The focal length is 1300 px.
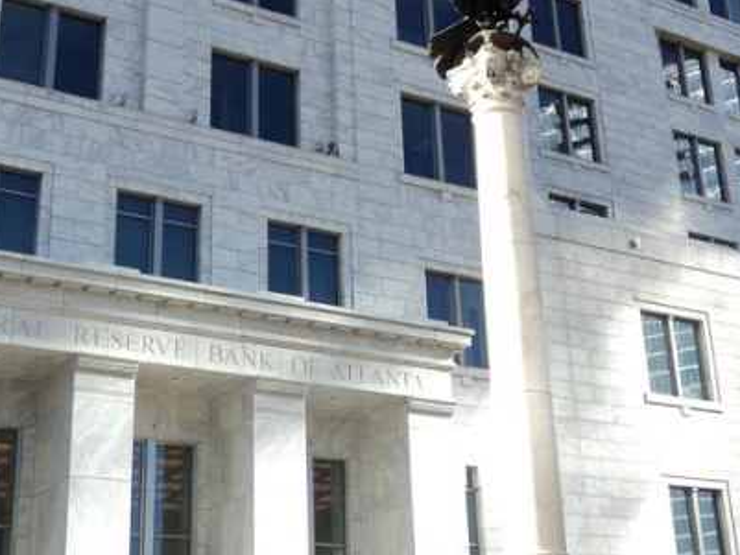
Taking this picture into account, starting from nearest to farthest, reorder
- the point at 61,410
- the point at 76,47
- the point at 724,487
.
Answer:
the point at 61,410
the point at 76,47
the point at 724,487

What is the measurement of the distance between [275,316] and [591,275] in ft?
39.8

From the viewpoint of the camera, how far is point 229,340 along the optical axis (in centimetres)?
2610

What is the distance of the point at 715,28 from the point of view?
46242 millimetres

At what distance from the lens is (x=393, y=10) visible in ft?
117

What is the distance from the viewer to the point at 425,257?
3317 centimetres

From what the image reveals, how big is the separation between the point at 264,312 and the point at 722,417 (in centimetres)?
1650

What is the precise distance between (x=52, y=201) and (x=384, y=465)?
29.6 feet

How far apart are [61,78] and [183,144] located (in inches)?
122

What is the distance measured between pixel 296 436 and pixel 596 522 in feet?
33.3

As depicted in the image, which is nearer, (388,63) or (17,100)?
(17,100)

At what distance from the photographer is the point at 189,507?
26931 millimetres

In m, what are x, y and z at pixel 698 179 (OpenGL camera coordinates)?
(11.08, 3.29, -43.39)

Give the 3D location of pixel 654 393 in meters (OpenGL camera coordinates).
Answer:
(7.77, -3.16, -35.58)

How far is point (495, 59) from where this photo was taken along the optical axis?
18883mm

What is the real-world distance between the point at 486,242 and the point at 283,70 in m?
15.8

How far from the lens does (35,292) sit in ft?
78.9

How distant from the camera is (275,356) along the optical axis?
26.5 meters

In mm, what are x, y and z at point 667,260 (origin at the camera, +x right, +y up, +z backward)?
(8609, 484, -37465)

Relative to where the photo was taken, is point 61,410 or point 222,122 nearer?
point 61,410

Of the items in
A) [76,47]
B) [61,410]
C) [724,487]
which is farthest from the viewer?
[724,487]

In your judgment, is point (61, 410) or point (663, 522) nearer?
point (61, 410)

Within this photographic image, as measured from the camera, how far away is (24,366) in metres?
24.9
